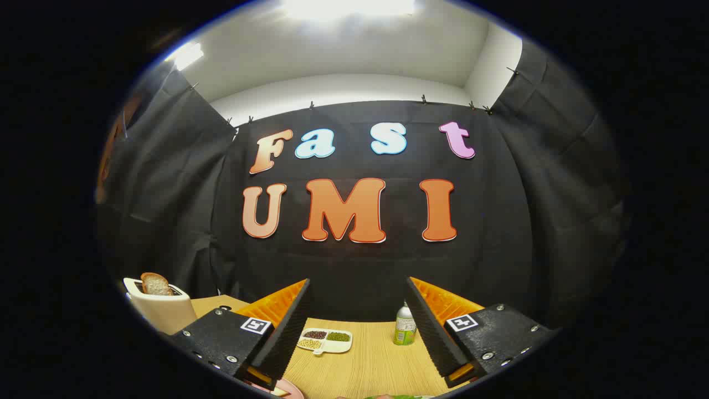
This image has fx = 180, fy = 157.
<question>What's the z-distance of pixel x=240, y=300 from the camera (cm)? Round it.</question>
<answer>74 cm</answer>
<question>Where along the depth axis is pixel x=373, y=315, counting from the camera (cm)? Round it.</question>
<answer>62 cm</answer>
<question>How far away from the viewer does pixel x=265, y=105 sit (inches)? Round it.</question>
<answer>46 in</answer>
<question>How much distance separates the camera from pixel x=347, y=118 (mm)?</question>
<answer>951 mm</answer>
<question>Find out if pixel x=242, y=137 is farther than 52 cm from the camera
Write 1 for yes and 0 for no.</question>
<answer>1</answer>
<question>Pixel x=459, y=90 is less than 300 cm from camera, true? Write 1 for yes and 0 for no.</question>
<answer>1</answer>
